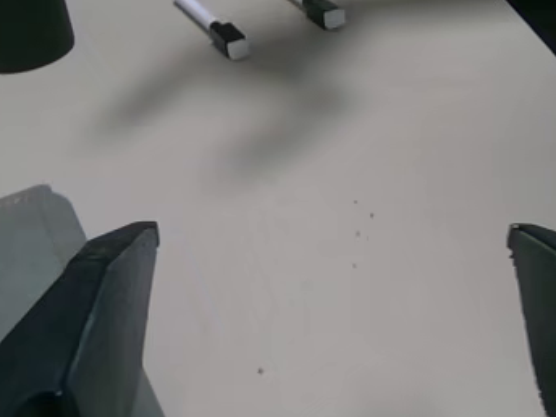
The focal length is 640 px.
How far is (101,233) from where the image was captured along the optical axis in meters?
0.26

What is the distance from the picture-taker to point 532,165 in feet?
0.86

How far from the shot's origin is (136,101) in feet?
1.13

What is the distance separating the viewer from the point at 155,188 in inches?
11.11

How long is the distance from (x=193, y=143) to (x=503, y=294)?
6.40 inches

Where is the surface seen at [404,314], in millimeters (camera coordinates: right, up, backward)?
(42, -35, -212)

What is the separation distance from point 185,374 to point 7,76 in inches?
10.42

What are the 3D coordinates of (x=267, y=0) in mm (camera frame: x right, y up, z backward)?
(-7, 143, -435)

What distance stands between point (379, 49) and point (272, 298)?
0.629ft

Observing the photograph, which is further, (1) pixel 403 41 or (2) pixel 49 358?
(1) pixel 403 41

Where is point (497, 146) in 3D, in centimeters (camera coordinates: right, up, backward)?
(9.6, 2.7, -27.7)

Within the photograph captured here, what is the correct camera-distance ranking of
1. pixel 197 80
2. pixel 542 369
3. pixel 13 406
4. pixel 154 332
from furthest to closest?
1. pixel 197 80
2. pixel 154 332
3. pixel 542 369
4. pixel 13 406

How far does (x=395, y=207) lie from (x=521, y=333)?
7.4 centimetres

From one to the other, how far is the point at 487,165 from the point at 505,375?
4.16 inches

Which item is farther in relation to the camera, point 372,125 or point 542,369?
point 372,125

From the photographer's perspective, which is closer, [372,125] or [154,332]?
[154,332]

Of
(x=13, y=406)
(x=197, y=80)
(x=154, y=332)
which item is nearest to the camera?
(x=13, y=406)

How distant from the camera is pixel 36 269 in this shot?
0.21 m

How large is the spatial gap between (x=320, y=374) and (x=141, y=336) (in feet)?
0.32

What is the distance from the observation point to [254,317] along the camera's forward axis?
0.22 m

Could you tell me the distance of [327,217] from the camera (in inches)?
9.99

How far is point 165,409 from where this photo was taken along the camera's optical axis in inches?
7.64

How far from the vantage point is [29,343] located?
8.4cm
